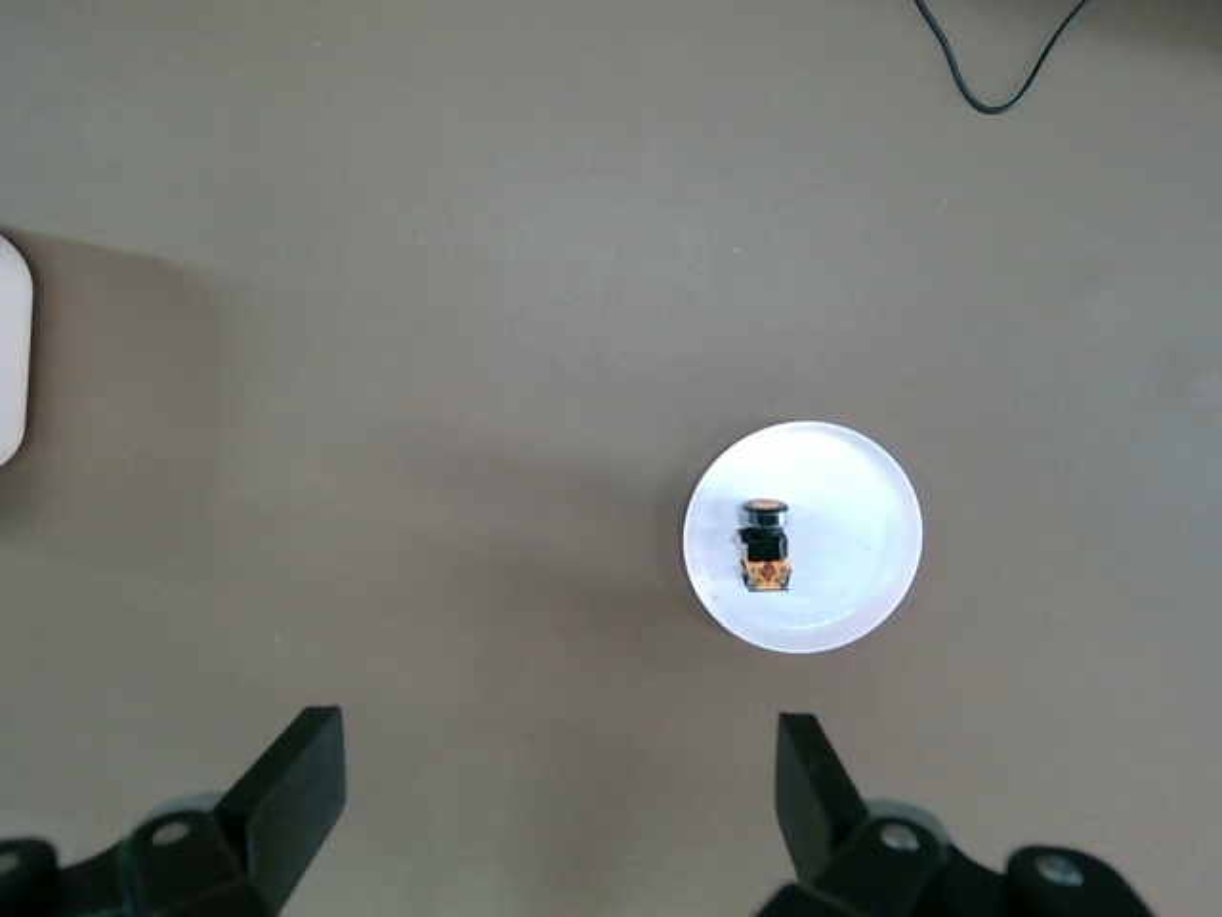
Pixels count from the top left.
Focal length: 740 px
how wide would u say the plate seen at (854, 530) is
Report lengths in millimetres. Answer: 185
How far away does the plate seen at (854, 530) sit from the point where this was shot, in millimetres? Answer: 586
